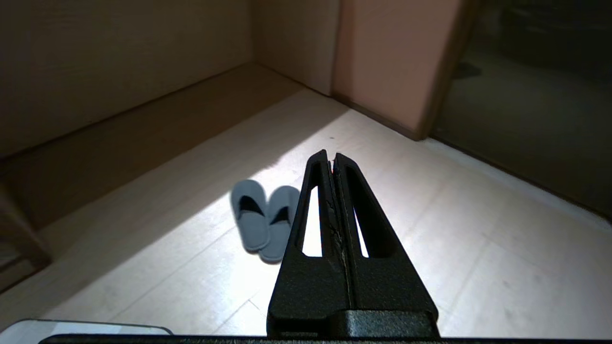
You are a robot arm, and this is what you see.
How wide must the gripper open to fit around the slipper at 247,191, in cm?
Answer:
8.9 cm
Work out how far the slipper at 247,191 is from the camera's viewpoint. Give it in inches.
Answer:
39.8 in
